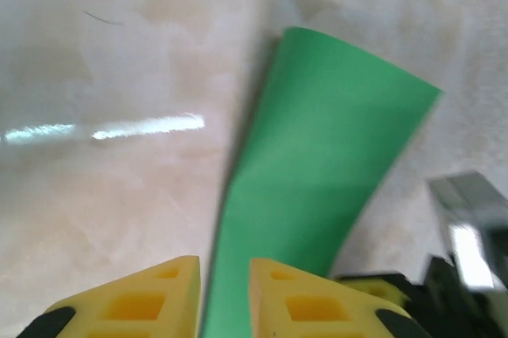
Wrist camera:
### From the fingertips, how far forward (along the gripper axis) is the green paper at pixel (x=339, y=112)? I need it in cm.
7.8

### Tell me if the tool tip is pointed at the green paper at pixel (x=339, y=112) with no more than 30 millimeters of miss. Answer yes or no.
No

